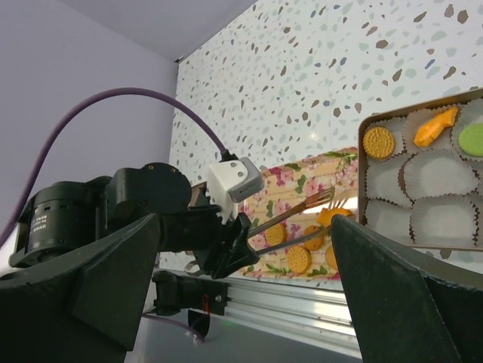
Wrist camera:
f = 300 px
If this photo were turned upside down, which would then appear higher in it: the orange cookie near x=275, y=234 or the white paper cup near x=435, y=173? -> The orange cookie.
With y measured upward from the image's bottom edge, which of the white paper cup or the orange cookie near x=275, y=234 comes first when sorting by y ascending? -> The orange cookie.
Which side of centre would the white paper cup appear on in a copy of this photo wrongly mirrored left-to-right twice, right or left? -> Right.
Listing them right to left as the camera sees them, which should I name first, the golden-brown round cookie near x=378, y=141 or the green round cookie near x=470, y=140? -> The green round cookie.
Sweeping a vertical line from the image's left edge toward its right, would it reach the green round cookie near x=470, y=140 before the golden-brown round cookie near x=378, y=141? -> No.
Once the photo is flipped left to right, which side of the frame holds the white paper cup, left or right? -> Left.
